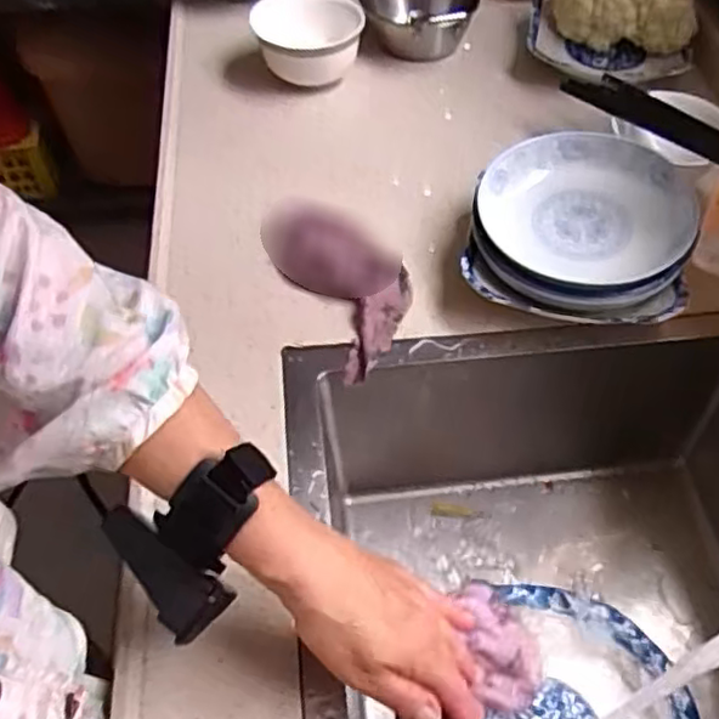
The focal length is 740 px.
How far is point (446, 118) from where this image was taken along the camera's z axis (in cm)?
78.6

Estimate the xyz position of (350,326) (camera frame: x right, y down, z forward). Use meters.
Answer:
(-0.006, -0.025, 0.603)

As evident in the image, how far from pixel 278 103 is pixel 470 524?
1.559ft

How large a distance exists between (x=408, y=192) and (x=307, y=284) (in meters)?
0.148

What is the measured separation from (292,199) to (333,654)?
458 mm

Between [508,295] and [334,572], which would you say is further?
[508,295]

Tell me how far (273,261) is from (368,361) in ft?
0.465

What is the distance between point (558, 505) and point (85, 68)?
1337 mm

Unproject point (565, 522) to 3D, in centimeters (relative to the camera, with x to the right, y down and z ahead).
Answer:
(19.8, 15.7, 68.6)

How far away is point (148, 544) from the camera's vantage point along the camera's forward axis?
38.9 centimetres

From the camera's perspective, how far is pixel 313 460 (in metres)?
0.527

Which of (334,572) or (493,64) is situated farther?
(493,64)

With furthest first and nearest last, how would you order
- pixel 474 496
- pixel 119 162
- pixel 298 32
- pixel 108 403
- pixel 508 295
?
pixel 119 162 > pixel 298 32 > pixel 474 496 > pixel 508 295 > pixel 108 403

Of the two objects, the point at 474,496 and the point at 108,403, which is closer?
the point at 108,403

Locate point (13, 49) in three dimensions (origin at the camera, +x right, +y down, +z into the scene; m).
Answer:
(-0.650, -0.582, 1.573)

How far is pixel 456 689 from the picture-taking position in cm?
38.8

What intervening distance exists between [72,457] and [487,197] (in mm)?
399

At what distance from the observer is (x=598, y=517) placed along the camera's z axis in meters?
0.685

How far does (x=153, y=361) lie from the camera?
0.360 metres

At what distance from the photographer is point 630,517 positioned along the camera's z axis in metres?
0.682

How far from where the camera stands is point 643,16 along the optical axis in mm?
802

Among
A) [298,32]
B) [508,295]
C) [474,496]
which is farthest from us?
[298,32]

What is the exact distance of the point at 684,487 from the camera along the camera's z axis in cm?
69.1
